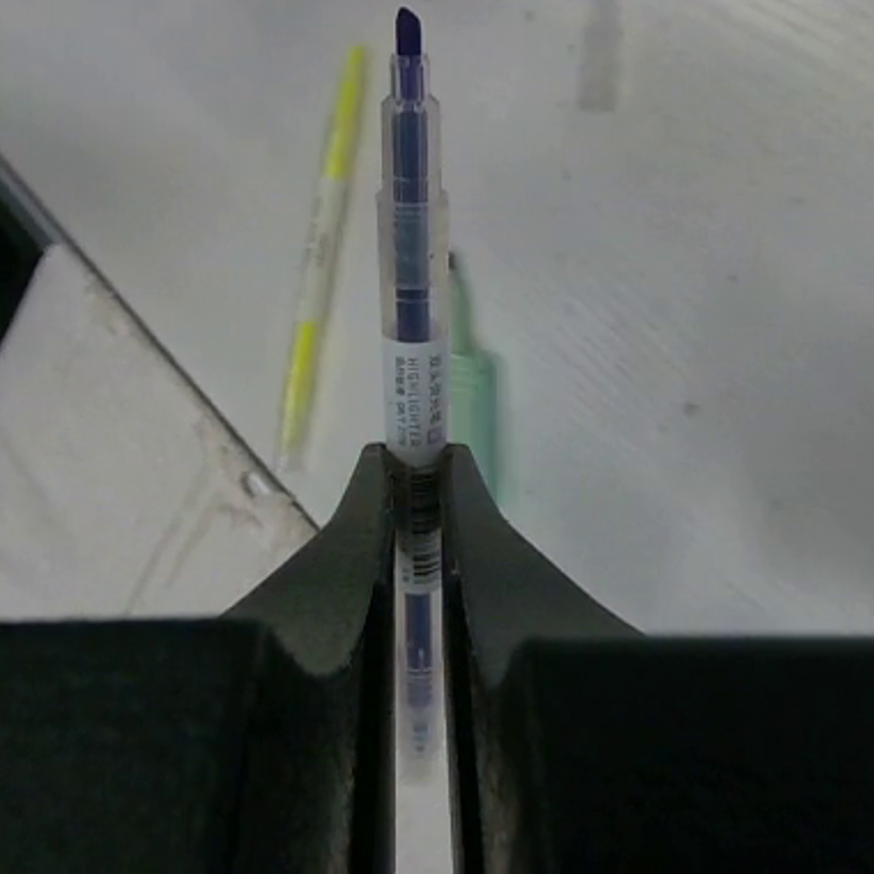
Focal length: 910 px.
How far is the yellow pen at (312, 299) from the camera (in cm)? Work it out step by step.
Actual size: about 14.5 cm
Edge pixels: (283, 470), (357, 47)
Apparent size = sqrt((357 - 283)^2 + (470 - 47)^2) = 429 px
Depth = focal length * actual size / apparent size = 910 * 14.5 / 429 = 30.8 cm
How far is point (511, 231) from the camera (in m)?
0.271
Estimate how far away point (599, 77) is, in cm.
25.7
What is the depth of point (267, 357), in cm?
32.0
